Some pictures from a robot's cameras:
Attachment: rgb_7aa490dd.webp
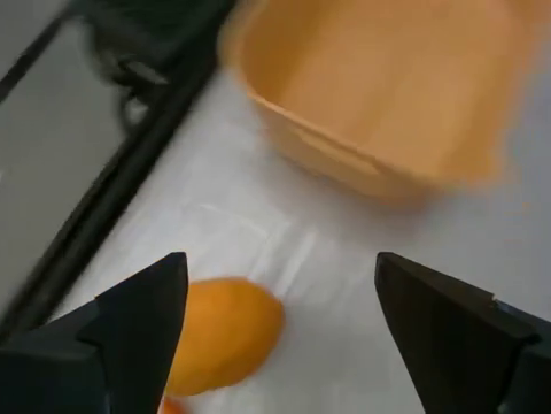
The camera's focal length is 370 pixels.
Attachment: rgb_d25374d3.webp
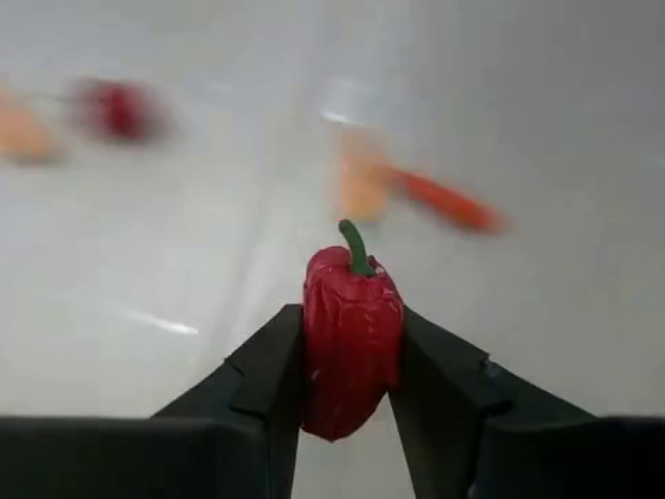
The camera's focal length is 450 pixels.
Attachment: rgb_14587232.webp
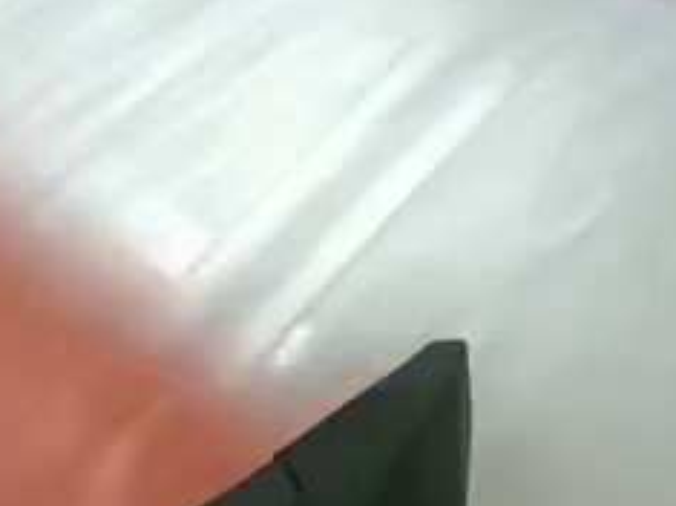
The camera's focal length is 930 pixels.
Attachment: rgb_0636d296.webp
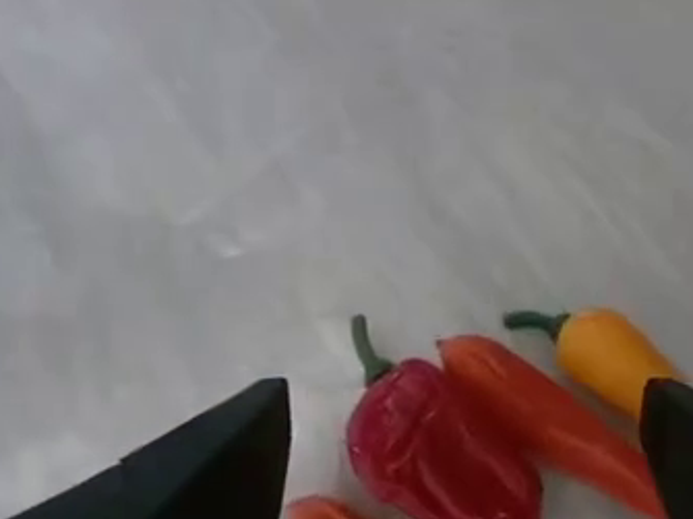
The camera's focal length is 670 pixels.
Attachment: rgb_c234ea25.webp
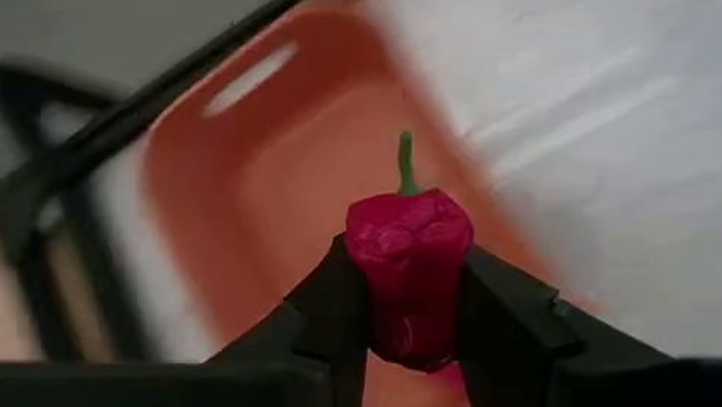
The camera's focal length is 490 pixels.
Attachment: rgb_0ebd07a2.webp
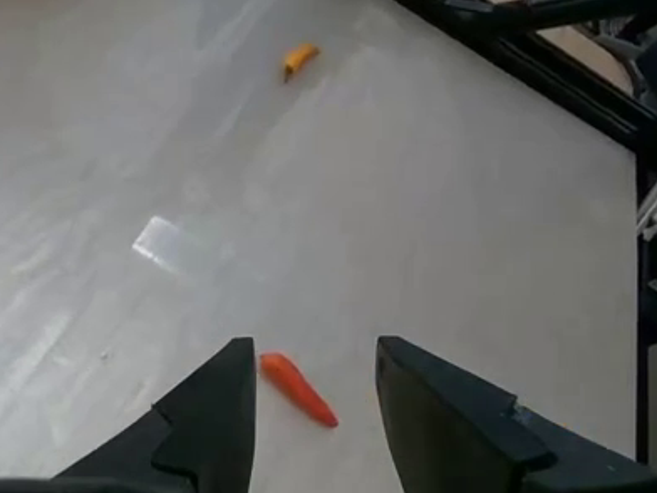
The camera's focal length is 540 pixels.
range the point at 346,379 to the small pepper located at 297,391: 4 centimeters.
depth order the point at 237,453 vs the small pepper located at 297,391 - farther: The small pepper located at 297,391.
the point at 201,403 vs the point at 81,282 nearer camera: The point at 201,403.
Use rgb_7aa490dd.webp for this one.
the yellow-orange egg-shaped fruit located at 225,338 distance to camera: 16 centimeters.
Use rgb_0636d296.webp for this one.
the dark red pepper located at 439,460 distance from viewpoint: 11 centimeters.
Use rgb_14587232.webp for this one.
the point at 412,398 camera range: 9 centimeters.
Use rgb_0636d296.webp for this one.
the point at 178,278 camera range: 15 centimeters.
